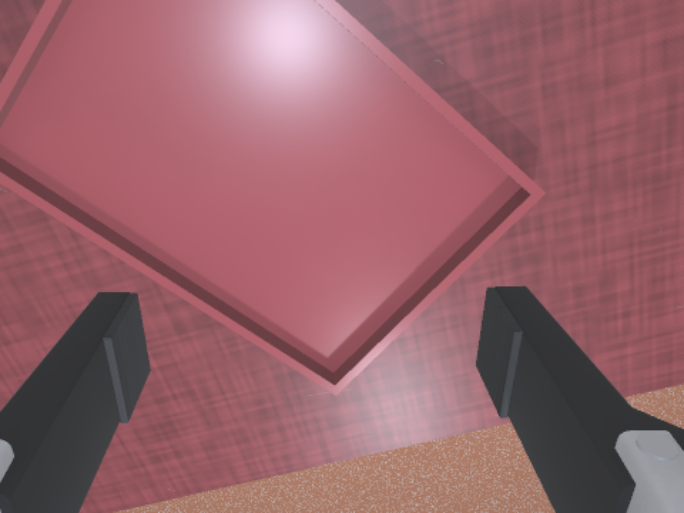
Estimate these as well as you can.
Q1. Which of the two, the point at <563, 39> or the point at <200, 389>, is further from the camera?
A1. The point at <200, 389>.

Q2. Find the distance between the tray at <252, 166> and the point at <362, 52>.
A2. Approximately 6.7 cm.

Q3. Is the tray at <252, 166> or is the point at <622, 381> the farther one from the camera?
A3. The point at <622, 381>.

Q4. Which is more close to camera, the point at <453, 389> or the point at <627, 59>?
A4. The point at <627, 59>.

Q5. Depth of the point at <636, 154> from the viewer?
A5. Approximately 25.5 cm.

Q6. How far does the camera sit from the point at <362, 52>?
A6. Approximately 22.2 cm.

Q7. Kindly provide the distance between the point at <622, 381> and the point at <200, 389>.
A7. Approximately 23.6 cm.

